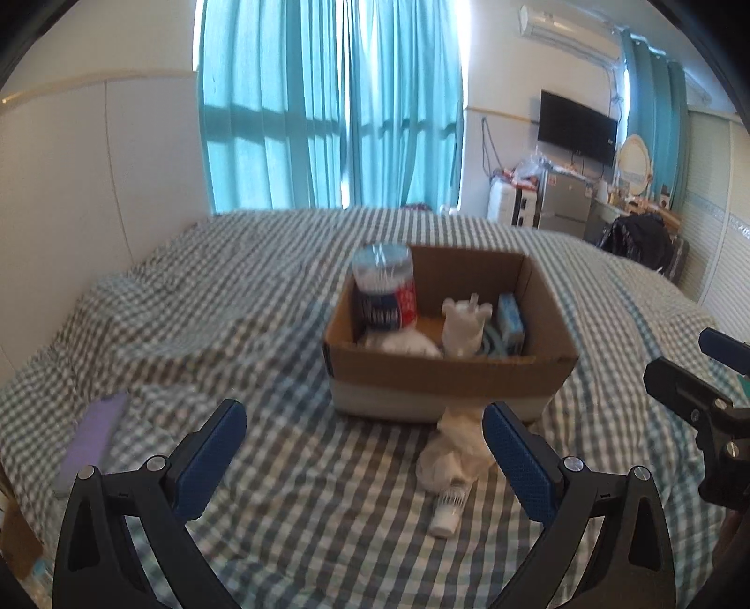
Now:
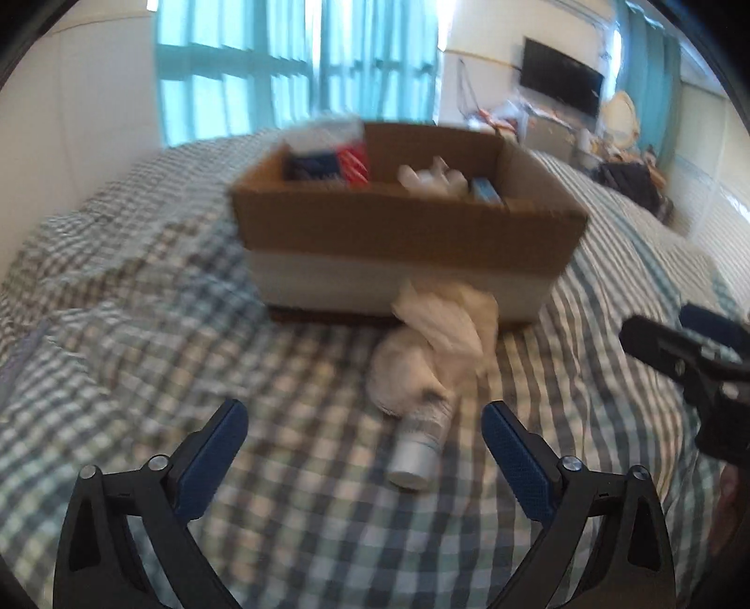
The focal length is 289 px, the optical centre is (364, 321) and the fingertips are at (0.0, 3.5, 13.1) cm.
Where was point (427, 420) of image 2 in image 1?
[454, 496]
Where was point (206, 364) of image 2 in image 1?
[299, 454]
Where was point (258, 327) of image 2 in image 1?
[335, 425]
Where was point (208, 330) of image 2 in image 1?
[295, 426]
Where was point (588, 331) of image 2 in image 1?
[579, 422]
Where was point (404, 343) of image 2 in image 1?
[442, 446]
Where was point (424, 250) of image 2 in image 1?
[460, 390]
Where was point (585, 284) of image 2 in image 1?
[583, 381]
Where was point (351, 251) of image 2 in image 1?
[411, 390]
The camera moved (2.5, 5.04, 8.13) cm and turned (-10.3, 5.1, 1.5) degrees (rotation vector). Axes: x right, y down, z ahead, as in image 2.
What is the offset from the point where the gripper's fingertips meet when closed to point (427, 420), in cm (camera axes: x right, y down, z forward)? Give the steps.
In image 1: (454, 496)
Lens distortion: too large to triangulate
Depth by eye ≈ 13.2 cm
Right of the camera ≈ 3.0 cm
Down from the camera ≈ 4.8 cm
Offset = (right, down, depth) - fingertips = (3.0, 4.8, 13.2) - (0.0, 3.5, 13.1) = (3.0, 1.3, 0.1) cm
Between the fingers? maybe
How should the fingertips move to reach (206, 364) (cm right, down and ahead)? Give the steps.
In image 1: (299, 454)
Lens distortion: too large to triangulate
Depth by eye ≈ 16.7 cm
Right of the camera ≈ -10.4 cm
Down from the camera ≈ 2.8 cm
Offset = (right, down, depth) - fingertips = (-10.4, 2.8, 16.7) - (0.0, 3.5, 13.1) = (-10.4, -0.7, 3.6) cm
Between the fingers? no
